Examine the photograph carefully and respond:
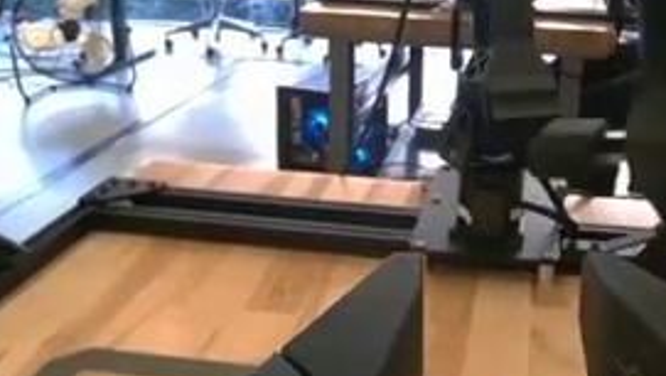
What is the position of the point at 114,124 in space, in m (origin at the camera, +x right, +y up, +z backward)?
(-1.011, 0.305, -3.890)

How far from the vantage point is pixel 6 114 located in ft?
13.334

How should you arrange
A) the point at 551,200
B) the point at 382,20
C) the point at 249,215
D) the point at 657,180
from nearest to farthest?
the point at 657,180 < the point at 551,200 < the point at 249,215 < the point at 382,20

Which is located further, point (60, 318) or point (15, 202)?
point (15, 202)

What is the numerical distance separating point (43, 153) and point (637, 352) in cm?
370.4

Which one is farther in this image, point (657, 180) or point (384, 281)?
point (657, 180)

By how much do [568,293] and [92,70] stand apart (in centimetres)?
404.5

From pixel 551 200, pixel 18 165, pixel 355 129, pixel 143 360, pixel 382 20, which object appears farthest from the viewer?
pixel 18 165

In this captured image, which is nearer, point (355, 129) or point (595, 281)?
point (595, 281)

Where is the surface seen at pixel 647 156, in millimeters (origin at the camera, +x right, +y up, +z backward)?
(172, 17, -416)

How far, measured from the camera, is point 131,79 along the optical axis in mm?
4606

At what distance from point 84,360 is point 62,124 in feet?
11.563

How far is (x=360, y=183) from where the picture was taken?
2.859 ft

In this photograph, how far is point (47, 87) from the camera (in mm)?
4436

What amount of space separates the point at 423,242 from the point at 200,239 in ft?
0.681

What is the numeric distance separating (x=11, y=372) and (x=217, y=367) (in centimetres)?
13.5

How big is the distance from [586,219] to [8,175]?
299.3 centimetres

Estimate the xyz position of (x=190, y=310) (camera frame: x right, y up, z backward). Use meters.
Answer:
(-0.107, -0.094, -0.636)

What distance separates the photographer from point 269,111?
404.4 cm

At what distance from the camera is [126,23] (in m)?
4.443

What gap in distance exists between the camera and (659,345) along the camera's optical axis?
2.99 inches

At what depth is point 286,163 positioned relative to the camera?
2747 millimetres

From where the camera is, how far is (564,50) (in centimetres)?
181.6
